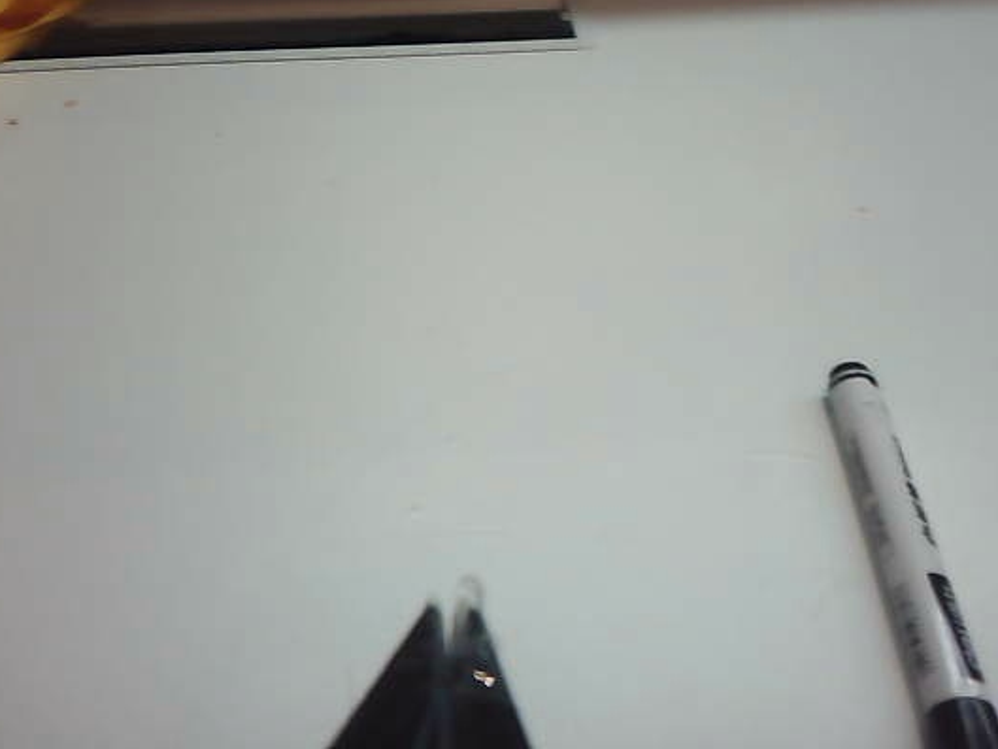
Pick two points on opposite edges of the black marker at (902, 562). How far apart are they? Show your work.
Actual span ≈ 1.5 cm
Edge pixels: (878, 571), (937, 551)
Span in pixels = √((937 - 878)² + (571 - 551)²) = 62 px
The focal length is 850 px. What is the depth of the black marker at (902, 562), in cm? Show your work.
Depth = focal length × actual span / span in pixels = 850 × 1.5 / 62 = 20.6 cm
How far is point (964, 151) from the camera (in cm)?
41.8
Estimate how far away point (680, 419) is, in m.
0.280
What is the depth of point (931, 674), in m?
0.197
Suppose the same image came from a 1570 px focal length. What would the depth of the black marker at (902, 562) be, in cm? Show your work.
Depth = focal length × actual span / span in pixels = 1570 × 1.5 / 62 = 38.0 cm
